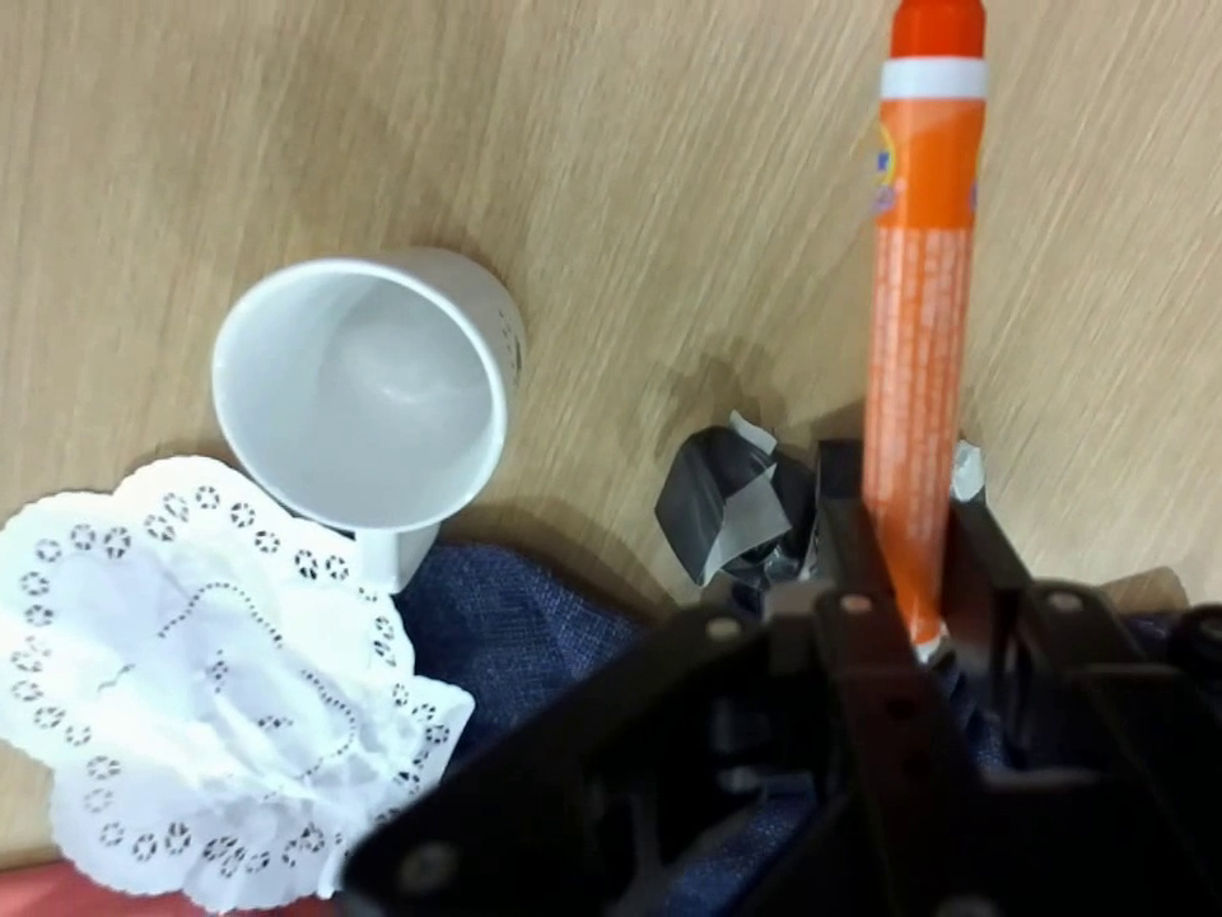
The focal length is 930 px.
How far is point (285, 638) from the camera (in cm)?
42.6
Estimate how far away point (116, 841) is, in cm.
46.2
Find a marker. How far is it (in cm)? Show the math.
Location: (924, 280)
Edges: (872, 320), (966, 325)
Span in the image = √((966 − 872)² + (325 − 320)²) = 94 px
True span ≈ 1.6 cm
Distance from the camera = focal length × true span ÷ span in the image = 930 × 1.6 ÷ 94 = 15.8 cm
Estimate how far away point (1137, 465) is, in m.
0.42
